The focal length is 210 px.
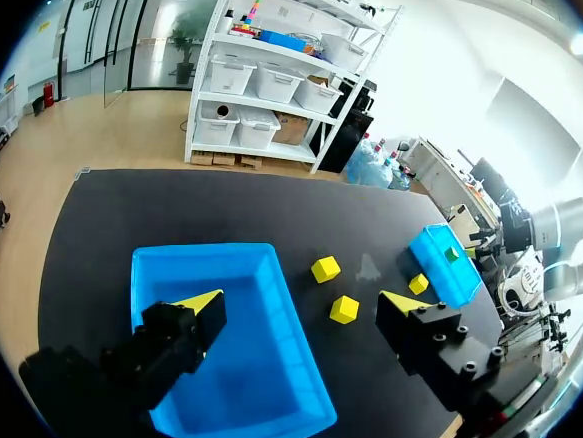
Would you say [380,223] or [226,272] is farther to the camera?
[380,223]

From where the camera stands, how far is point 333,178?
1945 millimetres

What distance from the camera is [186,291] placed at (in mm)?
239

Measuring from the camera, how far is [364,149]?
5.806 feet

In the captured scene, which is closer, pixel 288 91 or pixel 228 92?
pixel 228 92

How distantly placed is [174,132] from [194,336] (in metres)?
2.01

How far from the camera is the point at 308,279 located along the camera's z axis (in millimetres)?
325

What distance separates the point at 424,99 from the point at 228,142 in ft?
8.68

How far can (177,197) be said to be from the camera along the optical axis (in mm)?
332

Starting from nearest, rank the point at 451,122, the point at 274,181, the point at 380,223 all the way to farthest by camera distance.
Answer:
the point at 274,181 < the point at 380,223 < the point at 451,122

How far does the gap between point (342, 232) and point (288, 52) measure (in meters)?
1.23

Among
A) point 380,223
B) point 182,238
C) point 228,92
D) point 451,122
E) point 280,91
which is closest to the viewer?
point 182,238

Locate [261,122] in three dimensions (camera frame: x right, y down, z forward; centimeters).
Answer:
(-22.0, -68.9, 138.8)

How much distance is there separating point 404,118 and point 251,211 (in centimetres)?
288.0

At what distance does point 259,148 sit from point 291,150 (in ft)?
0.96

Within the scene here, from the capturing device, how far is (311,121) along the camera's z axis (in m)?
1.72

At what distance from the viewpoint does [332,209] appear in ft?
1.52

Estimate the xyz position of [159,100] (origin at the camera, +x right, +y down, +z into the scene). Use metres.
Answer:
(-1.610, -1.414, 1.871)

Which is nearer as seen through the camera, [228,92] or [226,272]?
[226,272]

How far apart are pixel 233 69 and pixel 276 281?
4.253 ft

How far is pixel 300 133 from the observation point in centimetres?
167.5

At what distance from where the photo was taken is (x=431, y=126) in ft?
8.15

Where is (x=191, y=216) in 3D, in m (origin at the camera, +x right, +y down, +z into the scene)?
(-0.165, -0.004, 0.321)
